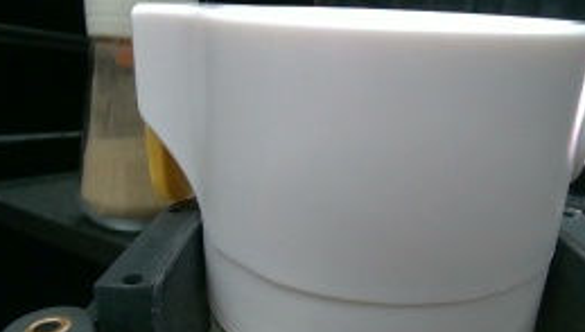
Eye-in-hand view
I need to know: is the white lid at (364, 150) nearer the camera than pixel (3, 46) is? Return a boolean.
True
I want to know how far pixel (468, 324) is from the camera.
6.6 cm from the camera.
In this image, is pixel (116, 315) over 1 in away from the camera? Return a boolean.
True
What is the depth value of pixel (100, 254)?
That's 23.0 cm.
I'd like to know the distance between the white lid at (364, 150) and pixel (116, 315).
It comes to 4.2 cm.
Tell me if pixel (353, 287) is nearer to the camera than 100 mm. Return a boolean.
True
